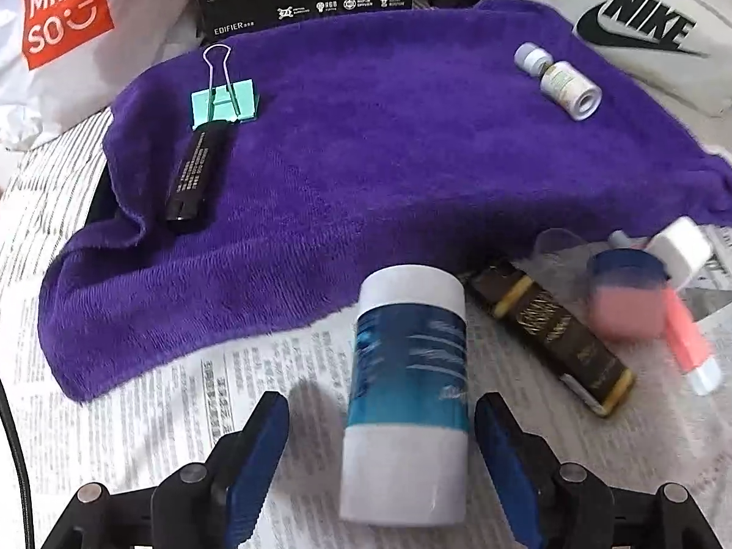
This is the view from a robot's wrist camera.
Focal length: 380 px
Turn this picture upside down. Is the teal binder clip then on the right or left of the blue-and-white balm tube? right
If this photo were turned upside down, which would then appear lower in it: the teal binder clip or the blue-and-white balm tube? the teal binder clip
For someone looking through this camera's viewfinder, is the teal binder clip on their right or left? left
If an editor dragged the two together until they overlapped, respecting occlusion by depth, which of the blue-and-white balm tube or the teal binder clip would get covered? the teal binder clip
